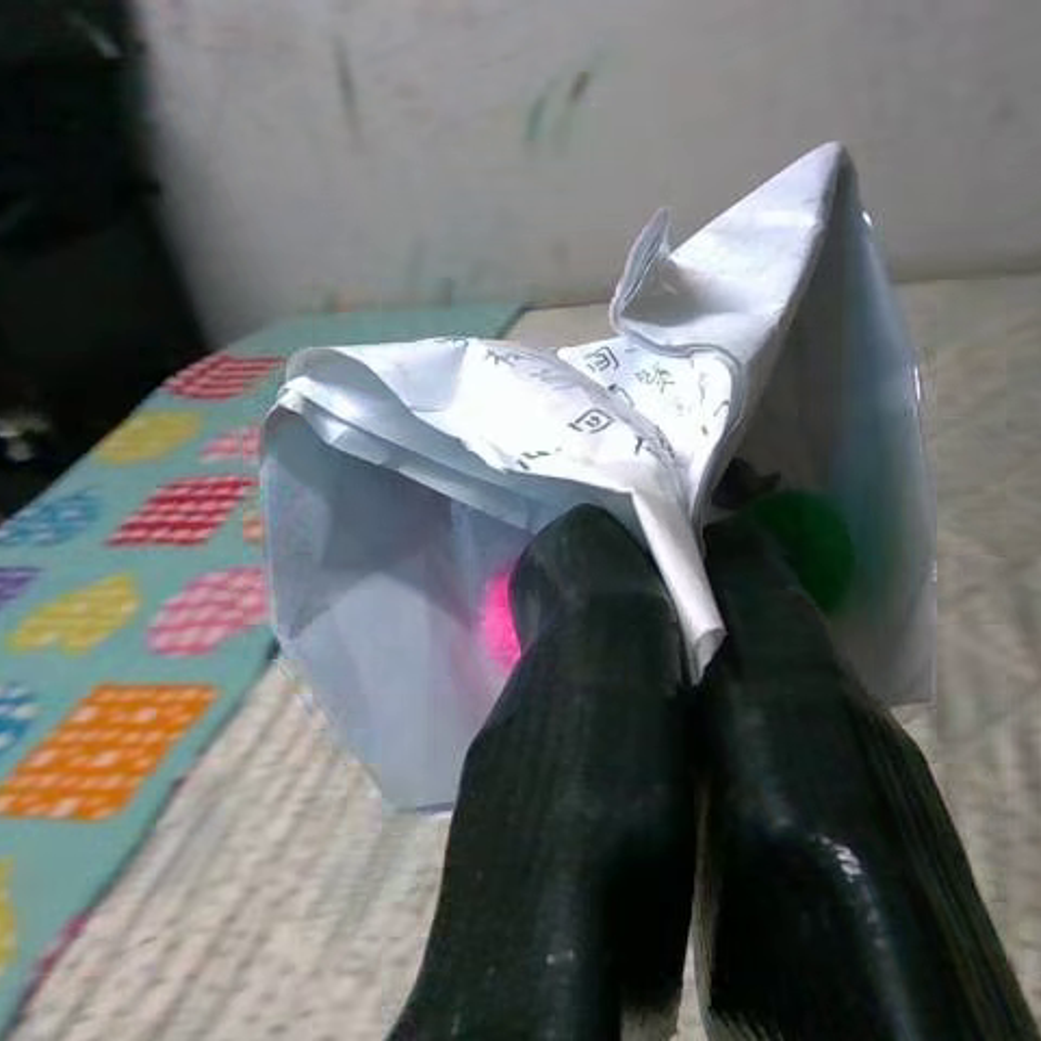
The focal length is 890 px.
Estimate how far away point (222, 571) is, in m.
0.88
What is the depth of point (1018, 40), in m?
1.04
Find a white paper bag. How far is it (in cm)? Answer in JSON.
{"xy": [419, 460], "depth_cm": 11.3}
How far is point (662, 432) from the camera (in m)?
0.11
